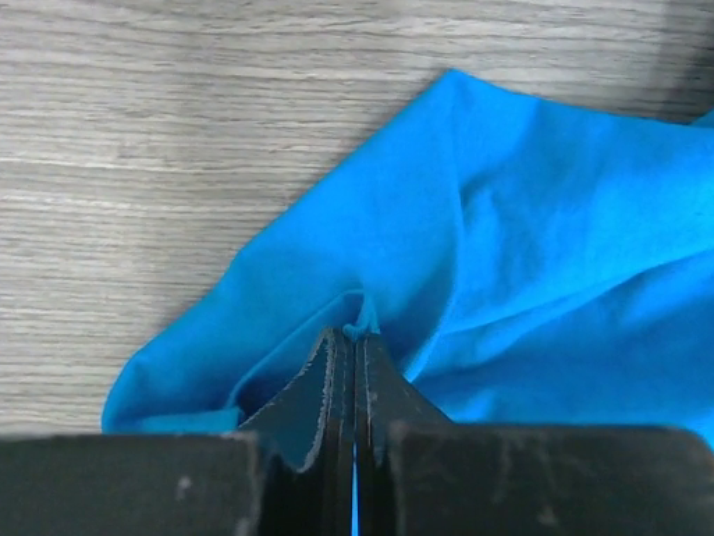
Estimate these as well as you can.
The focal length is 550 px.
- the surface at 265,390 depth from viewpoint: 15.4 cm.
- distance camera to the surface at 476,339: 15.8 cm.
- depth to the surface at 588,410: 14.5 cm.
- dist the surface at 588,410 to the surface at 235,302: 10.0 cm.
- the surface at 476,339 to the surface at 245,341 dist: 6.6 cm.
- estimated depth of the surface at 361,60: 14.2 cm.
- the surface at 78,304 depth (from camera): 15.8 cm.
